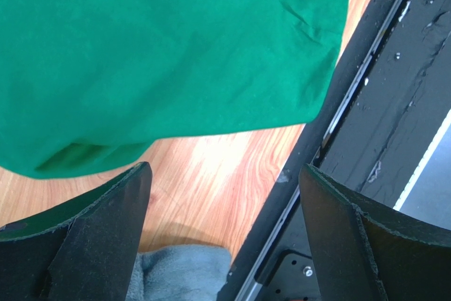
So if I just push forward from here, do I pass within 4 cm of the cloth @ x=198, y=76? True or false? False.
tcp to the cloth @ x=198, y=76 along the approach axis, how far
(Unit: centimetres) 13.5 cm.
